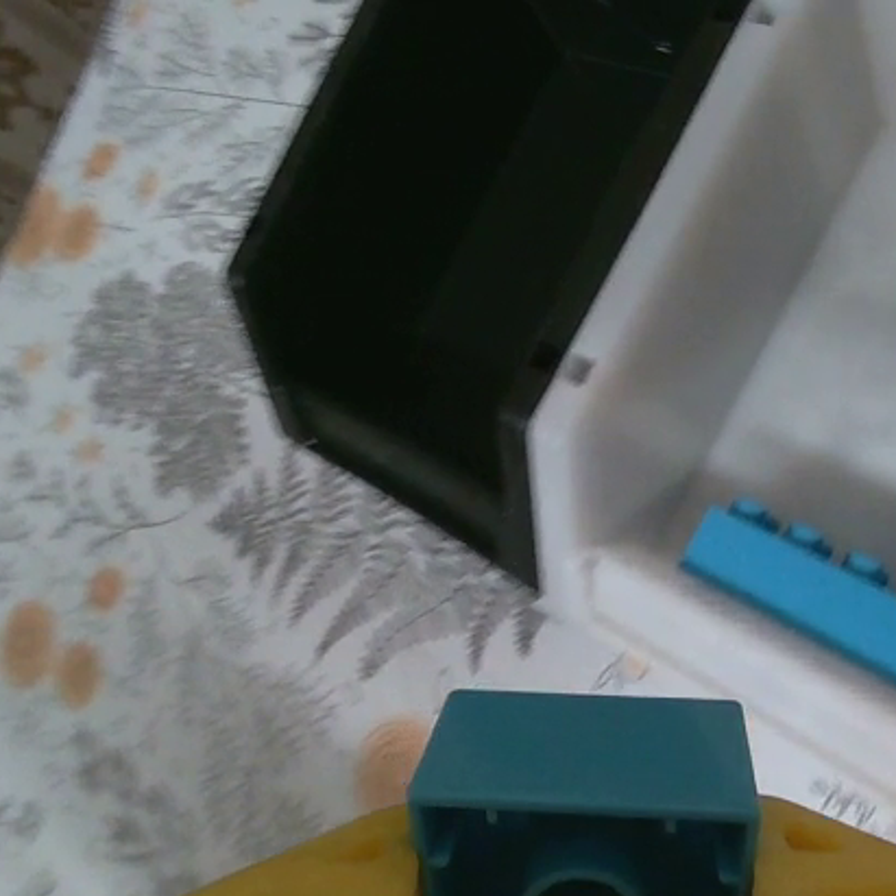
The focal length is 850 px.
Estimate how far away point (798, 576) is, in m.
0.205
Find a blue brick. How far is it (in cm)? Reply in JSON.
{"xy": [840, 604], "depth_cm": 20.0}
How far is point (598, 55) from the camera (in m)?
0.296
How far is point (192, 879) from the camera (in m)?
0.317
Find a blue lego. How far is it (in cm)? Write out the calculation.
Location: (585, 827)
Edge pixels: (421, 868), (753, 868)
Size in the image = 753 − 421 = 332 px
Real size ≈ 3.0 cm
Depth = focal length × real size / size in the image = 850 × 3.0 / 332 = 7.7 cm
